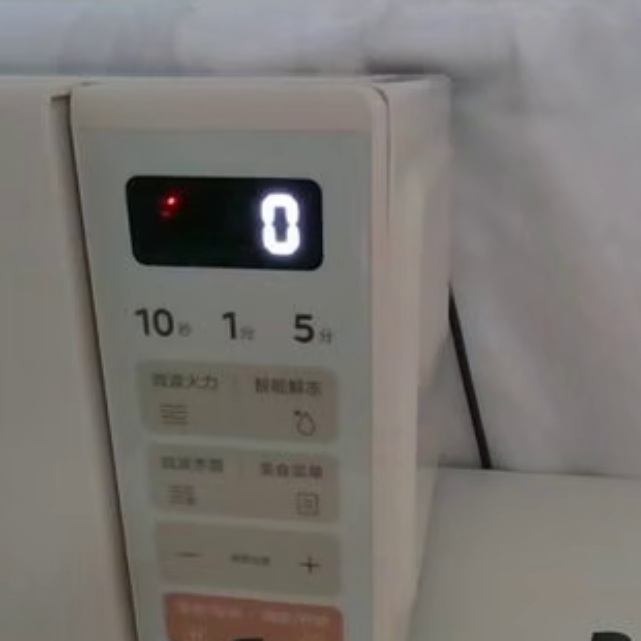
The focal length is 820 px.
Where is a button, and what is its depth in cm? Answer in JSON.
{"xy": [271, 561], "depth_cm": 25.0}
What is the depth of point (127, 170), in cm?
21.1
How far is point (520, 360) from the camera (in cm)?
52.9
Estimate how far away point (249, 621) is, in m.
0.260
